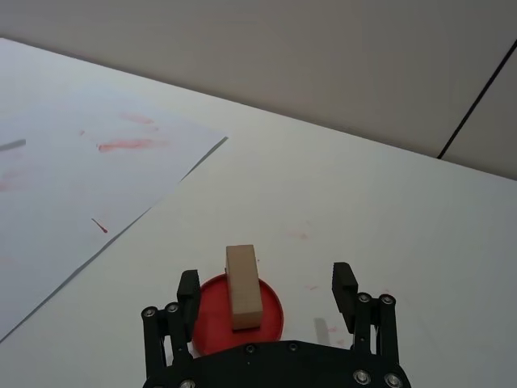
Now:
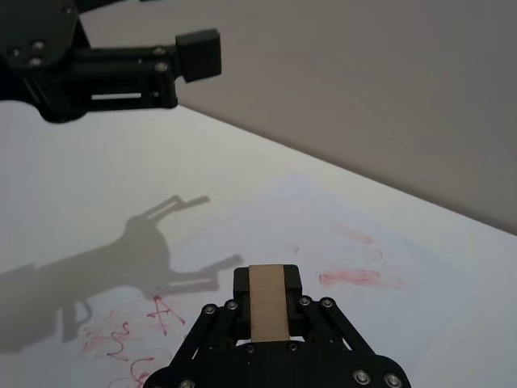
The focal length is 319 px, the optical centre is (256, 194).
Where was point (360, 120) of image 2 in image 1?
[138, 26]
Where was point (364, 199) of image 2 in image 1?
[151, 95]
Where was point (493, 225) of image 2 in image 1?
[251, 105]
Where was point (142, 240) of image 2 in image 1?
out of view
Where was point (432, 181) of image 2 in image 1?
[204, 76]
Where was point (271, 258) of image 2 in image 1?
[56, 139]
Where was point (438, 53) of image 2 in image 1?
out of view
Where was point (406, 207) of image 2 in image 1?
[186, 98]
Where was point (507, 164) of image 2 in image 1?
[242, 50]
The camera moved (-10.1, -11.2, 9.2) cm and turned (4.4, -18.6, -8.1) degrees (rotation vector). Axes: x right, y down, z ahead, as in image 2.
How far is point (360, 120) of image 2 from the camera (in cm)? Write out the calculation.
In image 1: (138, 26)
Lens distortion: small
Corrected for the turn = (138, 26) rotated by (-4.4, 18.6, 8.1) degrees = (269, 57)
Shift in x = 269 - 360 = -91 px
Pixels from centre = 269 - 256 = 13 px
Depth = (focal length * move right - pixels from centre * move ahead) / shift = (319 * (-10.1) - 13 * 9.2) / (-91) = (-3221.9 - 119.6) / (-91) = -3341.5 / (-91) = 36.7 cm
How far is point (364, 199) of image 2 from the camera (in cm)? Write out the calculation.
In image 1: (151, 95)
Lens distortion: small
Corrected for the turn = (151, 95) rotated by (-4.4, 18.6, 8.1) degrees = (271, 119)
Shift in x = 271 - 364 = -93 px
Pixels from centre = 271 - 256 = 15 px
Depth = (focal length * move right - pixels from centre * move ahead) / shift = (319 * (-10.1) - 15 * 9.2) / (-93) = (-3221.9 - 138) / (-93) = -3359.9 / (-93) = 36.1 cm
